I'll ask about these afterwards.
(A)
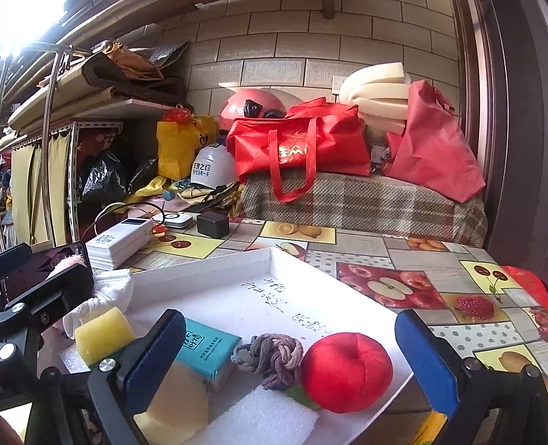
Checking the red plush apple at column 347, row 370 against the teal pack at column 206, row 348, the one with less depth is the red plush apple.
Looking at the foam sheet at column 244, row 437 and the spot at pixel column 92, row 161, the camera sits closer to the foam sheet at column 244, row 437.
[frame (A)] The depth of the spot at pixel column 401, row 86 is 23 in.
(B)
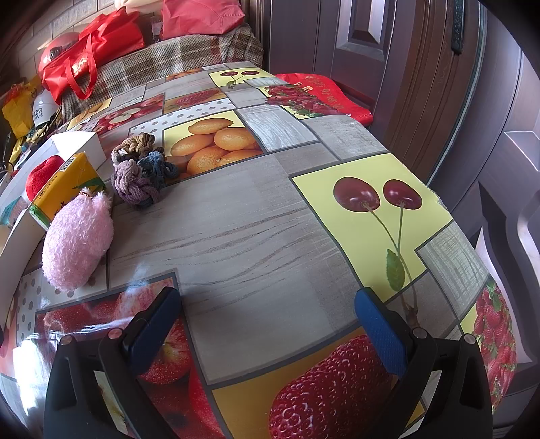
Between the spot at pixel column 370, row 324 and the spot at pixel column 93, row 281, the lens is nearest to the spot at pixel column 370, row 324.
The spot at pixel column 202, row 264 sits 5 in from the camera.
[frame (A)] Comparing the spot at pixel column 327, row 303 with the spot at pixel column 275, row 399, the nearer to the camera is the spot at pixel column 275, row 399.
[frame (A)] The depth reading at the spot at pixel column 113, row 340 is 4 in.
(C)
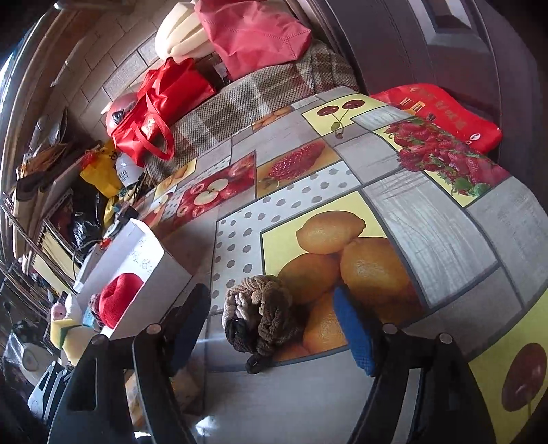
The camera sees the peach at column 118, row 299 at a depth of 6 in.
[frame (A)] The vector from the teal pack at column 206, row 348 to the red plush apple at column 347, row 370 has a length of 4 in.
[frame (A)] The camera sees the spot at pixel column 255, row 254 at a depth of 13 in.
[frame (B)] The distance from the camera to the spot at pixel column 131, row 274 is 5 in.
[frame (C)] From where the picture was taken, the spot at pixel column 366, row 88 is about 17 in away.
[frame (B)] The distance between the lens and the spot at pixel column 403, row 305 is 4 in.
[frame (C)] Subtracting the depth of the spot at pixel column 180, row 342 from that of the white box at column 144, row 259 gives 8 in.
